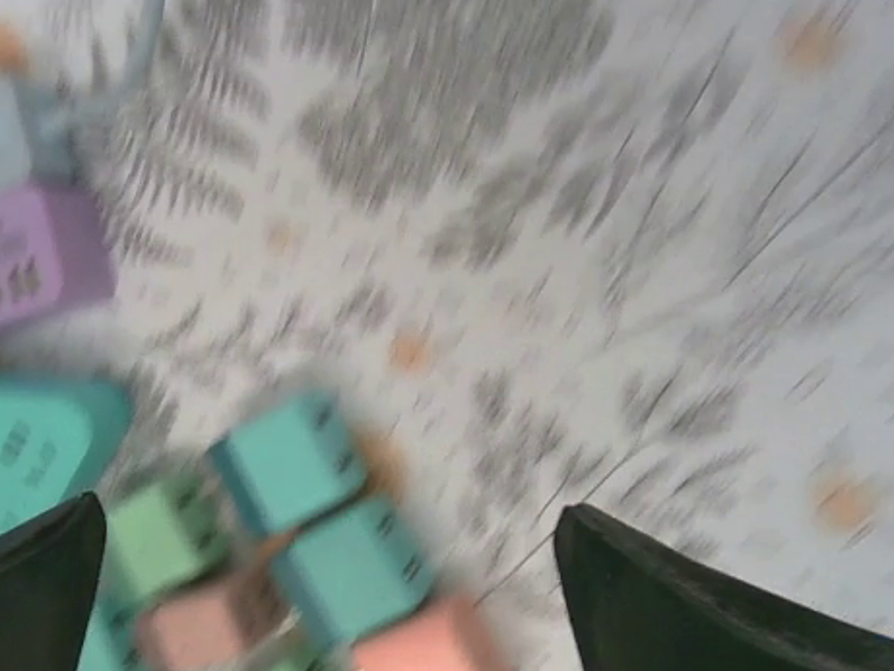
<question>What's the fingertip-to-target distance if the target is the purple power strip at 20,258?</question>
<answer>21.4 cm.</answer>
